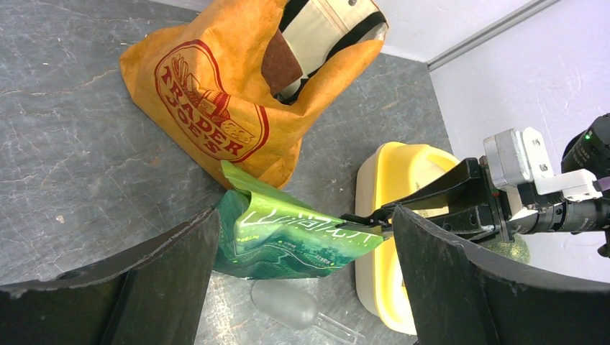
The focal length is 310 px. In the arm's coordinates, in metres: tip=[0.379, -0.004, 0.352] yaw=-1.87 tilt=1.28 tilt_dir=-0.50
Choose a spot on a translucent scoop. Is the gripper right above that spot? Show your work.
Translucent scoop: at (285, 302)
Going straight down, the gripper lands at: (166, 256)
Gap right in the image ~ 0.184 m
Gap up in the image ~ -0.063 m
Image right, in the arm's axes = (cos(yaw), sin(yaw)) = (cos(-1.87), sin(-1.87)) = (-0.295, -0.956)
Image up, in the arm's axes = (-sin(yaw), cos(yaw)) = (0.956, -0.295)
Move = gap right * image right + gap up * image up = 0.184 * (-0.295, -0.956) + (-0.063) * (0.956, -0.295) = (-0.115, -0.157) m
Goal = tip + move = (0.379, -0.004) + (-0.115, -0.157) = (0.264, -0.161) m
Distance to move = sqrt((-0.115)**2 + (-0.157)**2) = 0.195 m
Lined up (within 0.02 m)? 0.195 >= 0.02, so no
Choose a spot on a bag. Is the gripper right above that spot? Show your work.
Bag: at (198, 85)
Going straight down, the gripper lands at: (166, 256)
Gap right in the image ~ -0.026 m (as if seen from straight overhead; perspective puts the point's pixel right of the landing spot)
Gap up in the image ~ 0.151 m
Image right, in the arm's axes = (cos(yaw), sin(yaw)) = (cos(-1.87), sin(-1.87)) = (-0.295, -0.956)
Image up, in the arm's axes = (-sin(yaw), cos(yaw)) = (0.956, -0.295)
Move = gap right * image right + gap up * image up = -0.026 * (-0.295, -0.956) + 0.151 * (0.956, -0.295) = (0.152, -0.020) m
Goal = tip + move = (0.379, -0.004) + (0.152, -0.020) = (0.531, -0.024) m
Distance to move = sqrt(0.152**2 + (-0.020)**2) = 0.153 m
Lined up (within 0.02 m)? 0.153 >= 0.02, so no
